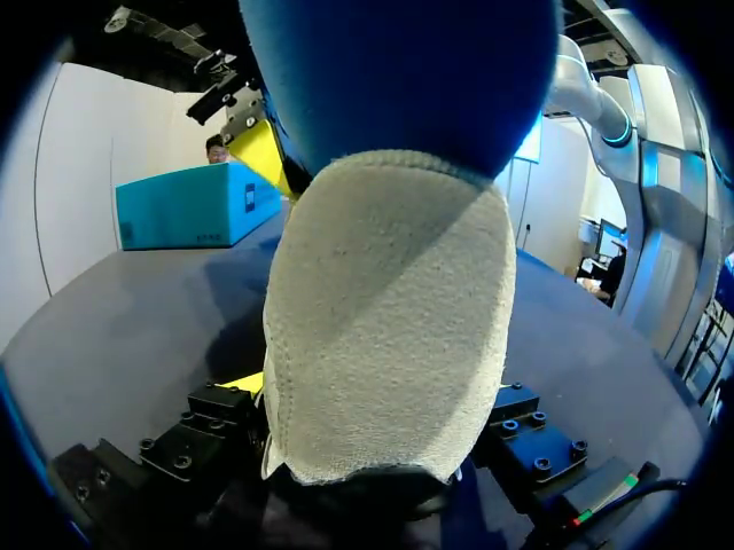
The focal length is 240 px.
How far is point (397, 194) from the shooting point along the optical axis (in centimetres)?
4.4

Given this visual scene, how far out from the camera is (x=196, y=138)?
5.553 feet

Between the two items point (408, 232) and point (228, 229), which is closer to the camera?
point (408, 232)

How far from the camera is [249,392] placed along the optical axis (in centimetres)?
6.7

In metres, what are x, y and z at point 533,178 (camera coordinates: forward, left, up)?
(1.884, -1.733, 1.054)

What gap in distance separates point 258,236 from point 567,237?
9.989ft

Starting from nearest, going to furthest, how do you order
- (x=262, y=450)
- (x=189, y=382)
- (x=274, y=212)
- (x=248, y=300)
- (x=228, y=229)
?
(x=262, y=450)
(x=189, y=382)
(x=248, y=300)
(x=228, y=229)
(x=274, y=212)

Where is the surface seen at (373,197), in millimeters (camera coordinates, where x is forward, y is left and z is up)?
(44, -2, 16)

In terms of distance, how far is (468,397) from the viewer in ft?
0.153

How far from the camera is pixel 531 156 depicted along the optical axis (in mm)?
1169

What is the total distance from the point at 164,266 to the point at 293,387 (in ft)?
1.196

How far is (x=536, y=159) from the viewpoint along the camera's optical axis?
1.153m

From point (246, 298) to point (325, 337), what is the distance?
0.209 meters

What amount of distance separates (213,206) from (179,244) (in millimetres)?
106

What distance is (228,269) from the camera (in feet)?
0.916

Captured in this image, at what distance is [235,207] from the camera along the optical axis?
357 mm

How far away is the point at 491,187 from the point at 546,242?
9.471 feet

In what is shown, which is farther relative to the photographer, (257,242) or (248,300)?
(257,242)

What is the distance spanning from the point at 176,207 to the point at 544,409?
53.4 centimetres

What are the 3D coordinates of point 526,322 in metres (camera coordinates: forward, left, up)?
(0.220, -0.177, -0.046)

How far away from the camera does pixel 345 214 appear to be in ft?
0.147

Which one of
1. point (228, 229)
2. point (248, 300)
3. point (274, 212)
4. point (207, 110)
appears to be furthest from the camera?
point (274, 212)

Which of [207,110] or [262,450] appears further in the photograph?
[207,110]
